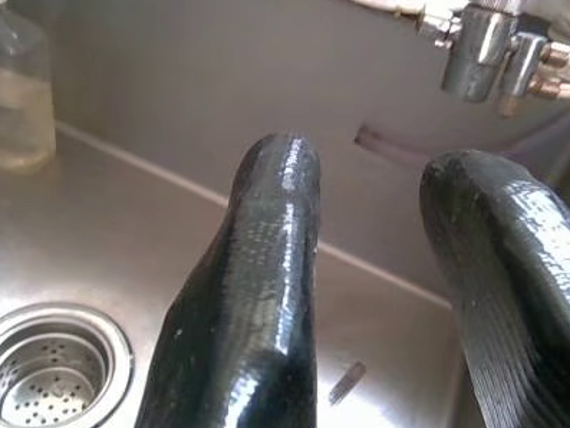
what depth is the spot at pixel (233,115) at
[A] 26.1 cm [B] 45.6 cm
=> B
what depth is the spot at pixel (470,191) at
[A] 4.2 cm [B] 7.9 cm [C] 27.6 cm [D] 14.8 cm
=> B
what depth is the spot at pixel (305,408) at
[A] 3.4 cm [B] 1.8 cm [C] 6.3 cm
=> C
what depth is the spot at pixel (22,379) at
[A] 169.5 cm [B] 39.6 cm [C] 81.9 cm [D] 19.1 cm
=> B
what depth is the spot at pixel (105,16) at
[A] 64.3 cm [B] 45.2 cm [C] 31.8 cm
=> B
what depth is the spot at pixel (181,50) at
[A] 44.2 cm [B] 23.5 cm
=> A
